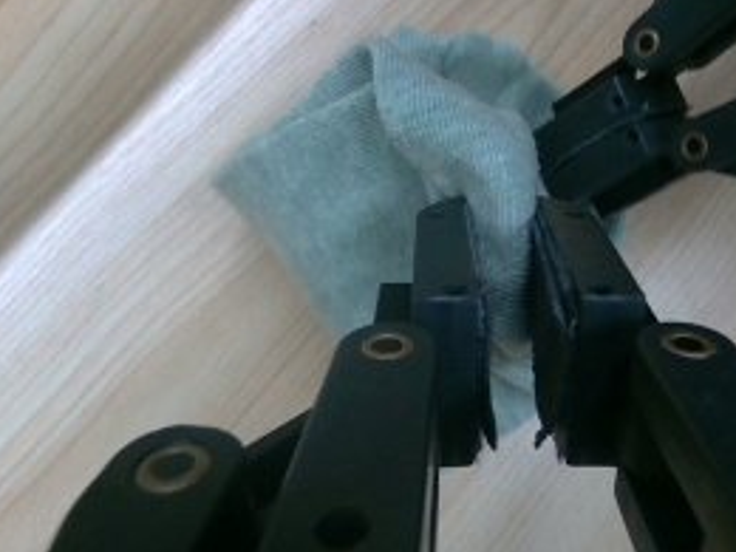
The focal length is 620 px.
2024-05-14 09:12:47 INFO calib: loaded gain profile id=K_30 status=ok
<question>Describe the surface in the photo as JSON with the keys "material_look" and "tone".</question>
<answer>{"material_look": "wood grain", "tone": "light"}</answer>
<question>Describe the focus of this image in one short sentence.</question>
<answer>The image is somewhat soft and blurry.</answer>
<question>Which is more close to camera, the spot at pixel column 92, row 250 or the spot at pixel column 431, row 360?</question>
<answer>The spot at pixel column 431, row 360.</answer>
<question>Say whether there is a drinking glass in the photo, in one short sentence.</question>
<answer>No, there is no drinking glass in the photo.</answer>
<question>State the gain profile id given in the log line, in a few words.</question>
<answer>K_30</answer>
